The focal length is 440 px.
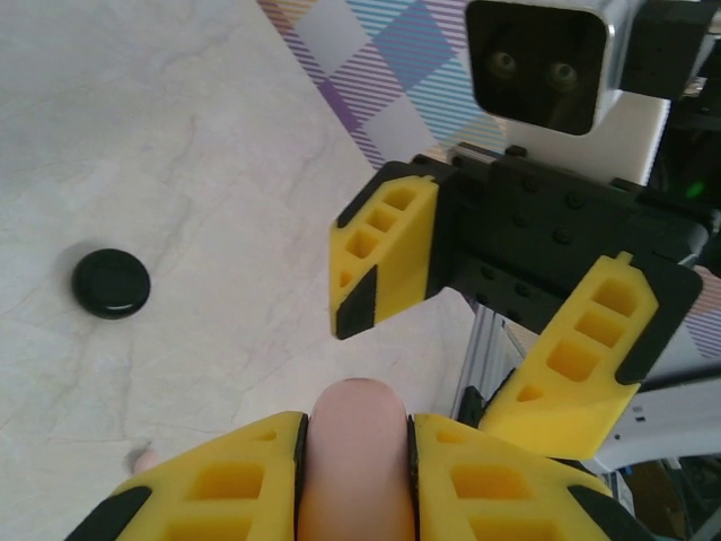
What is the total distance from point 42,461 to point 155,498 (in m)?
0.25

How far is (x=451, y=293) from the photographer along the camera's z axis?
27.46 inches

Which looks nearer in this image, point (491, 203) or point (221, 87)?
point (491, 203)

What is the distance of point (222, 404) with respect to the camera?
33.9cm

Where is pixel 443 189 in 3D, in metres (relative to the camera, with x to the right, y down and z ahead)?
(0.030, -0.030, 0.162)

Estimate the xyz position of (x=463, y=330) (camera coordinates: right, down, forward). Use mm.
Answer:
(157, 91, 679)

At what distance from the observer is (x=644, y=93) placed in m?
0.12

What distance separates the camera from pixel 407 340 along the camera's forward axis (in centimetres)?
56.0

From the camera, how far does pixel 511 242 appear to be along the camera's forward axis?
176mm

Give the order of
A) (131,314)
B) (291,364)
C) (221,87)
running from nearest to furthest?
1. (131,314)
2. (291,364)
3. (221,87)

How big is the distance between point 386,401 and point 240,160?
1.358ft

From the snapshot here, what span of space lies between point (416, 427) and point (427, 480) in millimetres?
17

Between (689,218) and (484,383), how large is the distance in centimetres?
56.7

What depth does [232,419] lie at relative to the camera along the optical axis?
1.115 ft

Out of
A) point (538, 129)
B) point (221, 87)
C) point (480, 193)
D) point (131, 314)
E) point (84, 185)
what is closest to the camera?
point (538, 129)

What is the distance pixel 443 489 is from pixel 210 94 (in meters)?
0.48

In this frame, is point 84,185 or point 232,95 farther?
point 232,95

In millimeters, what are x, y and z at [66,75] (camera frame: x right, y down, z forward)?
(-230, -152, 340)

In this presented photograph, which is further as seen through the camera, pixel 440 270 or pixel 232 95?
pixel 232 95

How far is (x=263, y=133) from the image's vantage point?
1.623ft

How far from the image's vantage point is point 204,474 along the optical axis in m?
0.07

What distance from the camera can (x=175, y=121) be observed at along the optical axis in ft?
1.33

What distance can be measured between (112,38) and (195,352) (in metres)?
0.29
